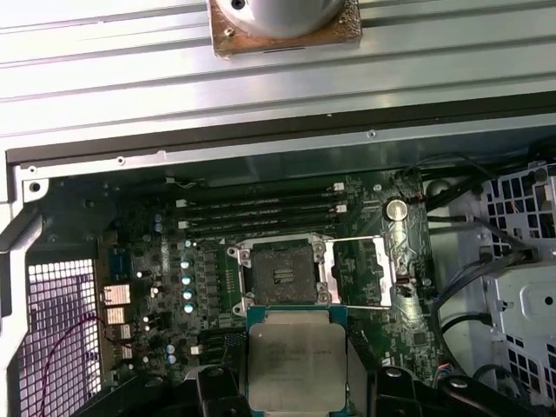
From the camera, how far is the point at <28, 118> in cm?

36.1

Tell me the depth offset from the point at <479, 146> to the point at <264, 49>. (in cm)

8.7

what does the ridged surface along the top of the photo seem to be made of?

silvery metal

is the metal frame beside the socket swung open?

yes, the frame is open to the right of the socket.

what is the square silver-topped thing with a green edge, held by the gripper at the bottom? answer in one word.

cpu

